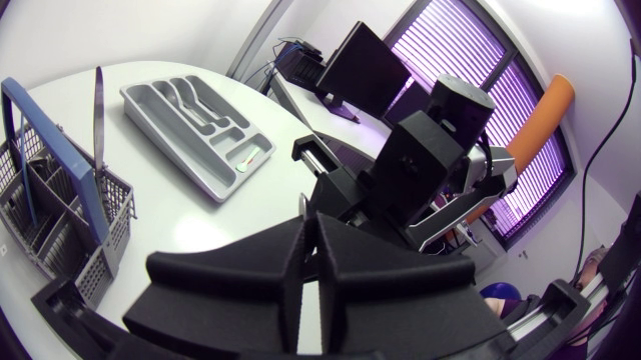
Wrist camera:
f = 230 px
Operator: How far is it from the surface at (485, 62) over to the surface at (424, 243)? [mm] Leave out the unit.
Robot: 2616
Operator: In this picture, how far from the camera is the surface at (405, 46)? [mm] Leave out the unit.
Robot: 1981
Operator: The surface at (424, 243) or the surface at (485, 62): which one is farther away from the camera?
Robot: surface at (485, 62)
Operator: Distance of the surface at (374, 177) from the lens? [mm] Leave out the unit.
Robot: 153
Operator: If I'm looking through this camera, how far away is the surface at (282, 147)? [mm] Leave out the unit.
Robot: 717
Operator: What is the depth value of the surface at (419, 69)? [mm] Leave out the unit.
Robot: 2056
Operator: What's the depth of the surface at (167, 142) in this frame? [mm] Leave out the unit.
Robot: 368
